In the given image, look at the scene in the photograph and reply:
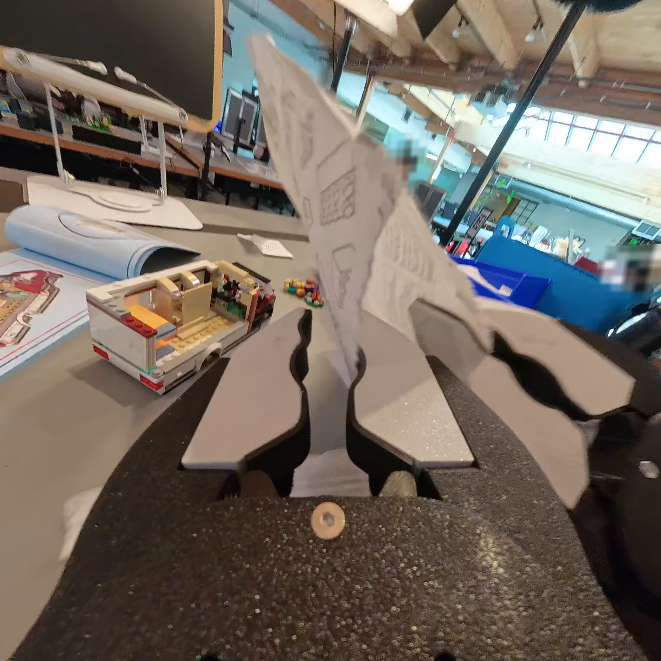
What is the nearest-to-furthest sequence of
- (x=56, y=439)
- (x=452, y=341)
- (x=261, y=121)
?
(x=452, y=341) < (x=56, y=439) < (x=261, y=121)

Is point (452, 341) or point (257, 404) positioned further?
point (452, 341)

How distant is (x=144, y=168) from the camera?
4.720 feet

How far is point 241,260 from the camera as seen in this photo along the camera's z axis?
475 millimetres

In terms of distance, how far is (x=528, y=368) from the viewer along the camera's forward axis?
0.118 m

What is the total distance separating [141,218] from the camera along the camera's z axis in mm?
462

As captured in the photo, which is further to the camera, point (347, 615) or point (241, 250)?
point (241, 250)

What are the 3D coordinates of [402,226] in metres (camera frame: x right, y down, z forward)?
(0.026, -0.038, 0.101)

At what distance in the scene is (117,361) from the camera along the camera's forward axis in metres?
0.215

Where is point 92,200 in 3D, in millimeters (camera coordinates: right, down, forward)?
(-387, -213, 454)

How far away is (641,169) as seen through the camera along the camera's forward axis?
16.001ft

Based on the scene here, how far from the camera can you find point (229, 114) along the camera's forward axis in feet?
7.191

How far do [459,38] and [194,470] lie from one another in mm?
7577

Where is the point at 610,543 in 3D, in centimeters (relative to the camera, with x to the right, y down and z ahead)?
(9.9, 7.5, 9.8)

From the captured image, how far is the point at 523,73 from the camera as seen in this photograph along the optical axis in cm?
485.5

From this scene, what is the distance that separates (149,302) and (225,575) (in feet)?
0.831

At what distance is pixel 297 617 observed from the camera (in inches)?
1.55

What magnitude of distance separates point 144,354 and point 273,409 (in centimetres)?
16.9

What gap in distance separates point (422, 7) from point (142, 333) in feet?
2.967

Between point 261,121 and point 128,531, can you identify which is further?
point 261,121

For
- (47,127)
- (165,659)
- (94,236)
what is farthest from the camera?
(47,127)

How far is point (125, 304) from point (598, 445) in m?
0.299

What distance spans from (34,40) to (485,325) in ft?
2.098
